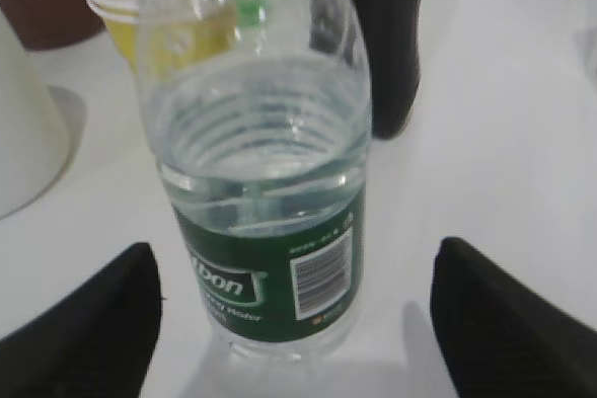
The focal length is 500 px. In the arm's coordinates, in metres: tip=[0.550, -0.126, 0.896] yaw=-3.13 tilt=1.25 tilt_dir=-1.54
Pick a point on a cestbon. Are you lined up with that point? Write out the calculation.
Cestbon: pixel (272, 227)
Where the gripper would land if lowered straight down: (310, 396)
Gap right in the image ≈ -0.005 m
Gap up in the image ≈ 0.009 m
Image right, in the arm's axes = (cos(yaw), sin(yaw)) = (cos(-3.13), sin(-3.13)) = (-1.000, -0.012)
Image up, in the arm's axes = (-sin(yaw), cos(yaw)) = (0.012, -1.000)
Move = gap right · image right + gap up · image up = -0.005 · (-1.000, -0.012) + 0.009 · (0.012, -1.000) = (0.005, -0.009) m
New position = tip + move = (0.550, -0.126) + (0.005, -0.009) = (0.555, -0.135) m
Distance to move = √(0.005² + (-0.009)²) = 0.010 m
Lined up (within 0.02 m)? 0.010 < 0.02, so yes
